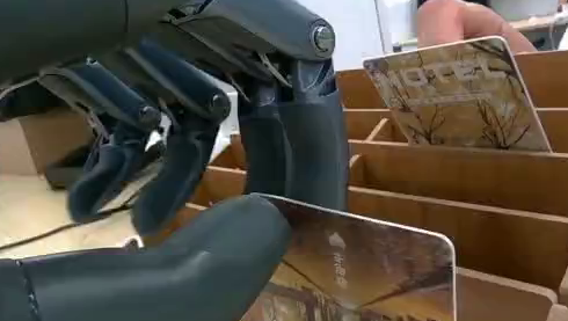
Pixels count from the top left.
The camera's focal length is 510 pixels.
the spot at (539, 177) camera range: 18 centimeters
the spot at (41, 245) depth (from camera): 48 centimeters
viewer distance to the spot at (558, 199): 17 centimeters
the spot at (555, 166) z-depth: 17 centimeters
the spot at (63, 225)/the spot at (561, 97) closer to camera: the spot at (561, 97)
